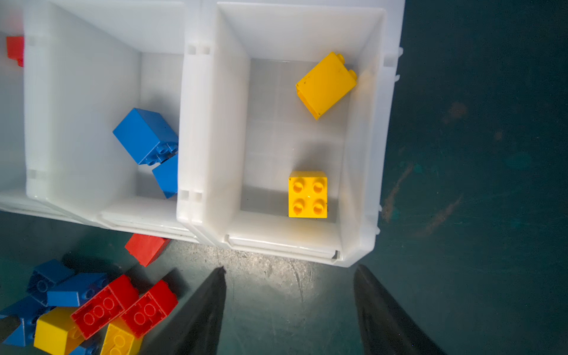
**Within the frame, could more equal-width items be lined up side by side to the right of the red lego @ (115, 298) than to its left?**
yes

**If the red lego @ (115, 298) and the yellow lego @ (326, 84) were swept rightward together in the camera's view, which of the yellow lego @ (326, 84) or the red lego @ (115, 298) would be at the back, liable to be bumped from behind?**
the red lego

**After applying np.flipud to the image, which would appear higher, the yellow brick @ (58, 339) or the yellow lego @ (326, 84)?**
the yellow brick

**From the camera's perspective, if the gripper moves sideways to knock the blue lego @ (144, 133) aside, is the gripper side closest to the blue lego @ (144, 133) its left or right?**
left

**If the robot kept only the left half of the image, would the blue lego @ (144, 133) still be visible?**
yes

